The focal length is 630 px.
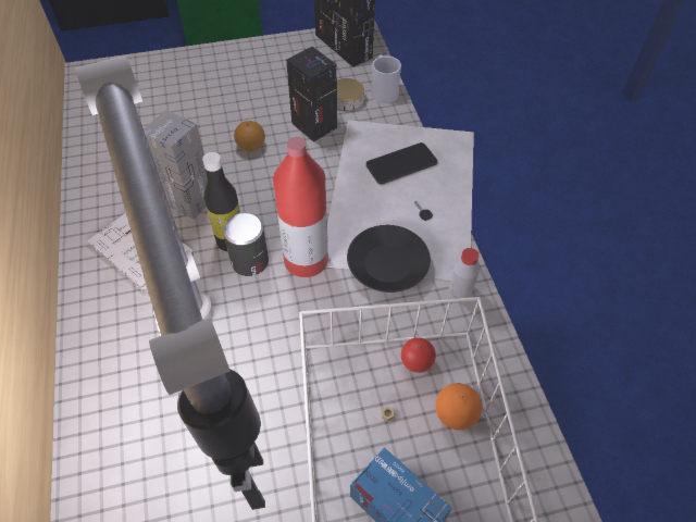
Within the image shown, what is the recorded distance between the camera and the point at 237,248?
3.742 ft

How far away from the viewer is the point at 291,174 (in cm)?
100.8

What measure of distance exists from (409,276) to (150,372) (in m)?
0.504

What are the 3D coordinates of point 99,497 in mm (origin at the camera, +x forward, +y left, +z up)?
(974, 386, -367)

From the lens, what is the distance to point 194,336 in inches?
21.54

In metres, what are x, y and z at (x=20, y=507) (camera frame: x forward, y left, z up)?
(0.861, 0.450, -0.338)

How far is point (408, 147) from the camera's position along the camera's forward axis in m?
1.411

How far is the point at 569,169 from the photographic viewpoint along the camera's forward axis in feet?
7.961

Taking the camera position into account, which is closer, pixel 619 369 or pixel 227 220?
pixel 227 220

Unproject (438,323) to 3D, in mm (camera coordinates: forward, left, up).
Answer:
(1159, -168, -115)

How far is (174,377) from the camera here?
538mm

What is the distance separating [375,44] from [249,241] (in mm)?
788

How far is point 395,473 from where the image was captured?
93.3 cm

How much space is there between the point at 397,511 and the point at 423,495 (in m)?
0.045

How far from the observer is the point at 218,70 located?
5.198 ft

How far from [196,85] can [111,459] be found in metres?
0.927

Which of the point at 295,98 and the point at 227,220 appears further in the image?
the point at 295,98

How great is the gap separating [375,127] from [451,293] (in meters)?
0.477

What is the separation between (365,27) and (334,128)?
0.920 feet

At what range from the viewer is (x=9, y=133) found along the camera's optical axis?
3.608 ft

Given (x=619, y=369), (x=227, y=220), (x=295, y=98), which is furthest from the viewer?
(x=619, y=369)

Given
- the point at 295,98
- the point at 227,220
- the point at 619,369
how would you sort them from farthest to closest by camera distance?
1. the point at 619,369
2. the point at 295,98
3. the point at 227,220
